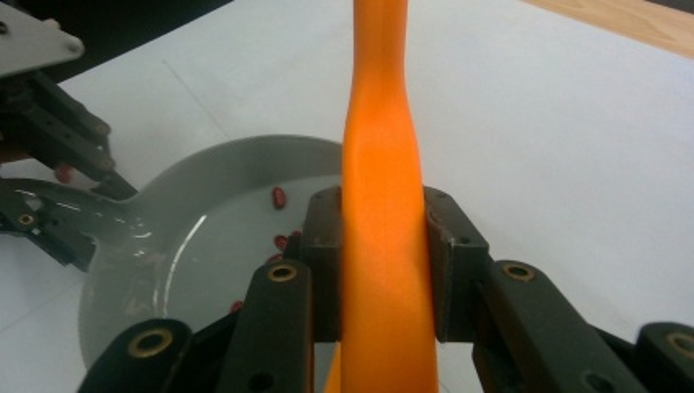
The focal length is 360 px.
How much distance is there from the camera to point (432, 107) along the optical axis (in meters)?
0.271

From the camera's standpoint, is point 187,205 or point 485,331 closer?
point 485,331

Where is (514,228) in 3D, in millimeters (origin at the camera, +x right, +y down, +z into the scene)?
(98, 19, 206)

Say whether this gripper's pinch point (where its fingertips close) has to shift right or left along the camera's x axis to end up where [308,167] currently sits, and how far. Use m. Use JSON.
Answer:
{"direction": "left", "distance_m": 0.035}

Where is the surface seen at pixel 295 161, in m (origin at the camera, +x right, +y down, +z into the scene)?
(-0.035, -0.024, 0.248)

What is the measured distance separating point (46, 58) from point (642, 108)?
1.150 feet

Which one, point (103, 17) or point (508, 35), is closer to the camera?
point (508, 35)

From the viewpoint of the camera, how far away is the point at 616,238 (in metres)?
0.195

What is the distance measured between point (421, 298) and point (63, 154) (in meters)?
0.228

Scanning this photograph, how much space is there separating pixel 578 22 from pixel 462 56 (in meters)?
0.108

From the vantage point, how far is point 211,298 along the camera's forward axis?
207 millimetres

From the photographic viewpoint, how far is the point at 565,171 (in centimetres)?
22.4

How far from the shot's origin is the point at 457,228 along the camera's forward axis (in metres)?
0.080

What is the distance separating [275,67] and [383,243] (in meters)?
0.285

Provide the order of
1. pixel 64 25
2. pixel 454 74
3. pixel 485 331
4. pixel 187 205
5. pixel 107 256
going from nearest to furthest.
pixel 485 331 → pixel 107 256 → pixel 187 205 → pixel 454 74 → pixel 64 25

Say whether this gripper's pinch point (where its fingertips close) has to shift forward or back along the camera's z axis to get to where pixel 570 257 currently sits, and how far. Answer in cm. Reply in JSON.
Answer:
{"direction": "forward", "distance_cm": 8.0}

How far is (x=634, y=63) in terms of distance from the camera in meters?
0.269

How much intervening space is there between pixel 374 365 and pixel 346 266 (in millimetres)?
22

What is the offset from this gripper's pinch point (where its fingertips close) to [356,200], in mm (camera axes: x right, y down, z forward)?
(-6, -5, -21)

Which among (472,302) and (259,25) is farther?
(259,25)

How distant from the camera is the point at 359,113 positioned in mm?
104

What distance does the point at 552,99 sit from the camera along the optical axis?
26.0cm

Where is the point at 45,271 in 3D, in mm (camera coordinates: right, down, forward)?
(-199, 50, 233)

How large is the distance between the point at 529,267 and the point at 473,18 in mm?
323

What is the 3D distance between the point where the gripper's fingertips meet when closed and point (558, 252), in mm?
138

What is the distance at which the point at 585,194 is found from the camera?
0.699 feet

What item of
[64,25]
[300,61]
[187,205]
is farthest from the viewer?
[64,25]
